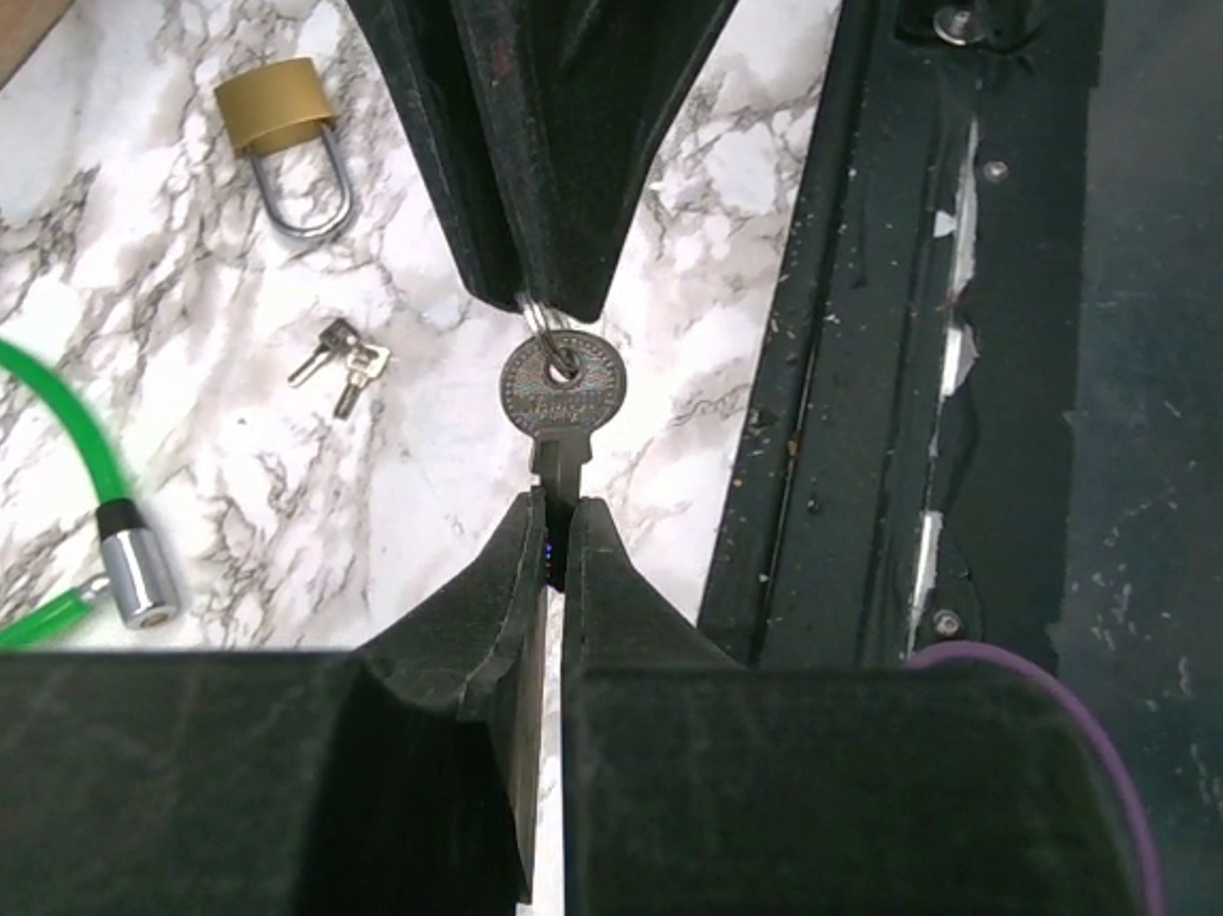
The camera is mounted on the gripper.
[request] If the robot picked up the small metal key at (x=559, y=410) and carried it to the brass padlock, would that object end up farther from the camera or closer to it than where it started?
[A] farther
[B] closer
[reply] A
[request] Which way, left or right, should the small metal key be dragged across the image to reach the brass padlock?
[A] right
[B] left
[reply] B
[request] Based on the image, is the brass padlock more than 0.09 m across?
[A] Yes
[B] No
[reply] B
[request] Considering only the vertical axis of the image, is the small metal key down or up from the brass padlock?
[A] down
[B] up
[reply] A
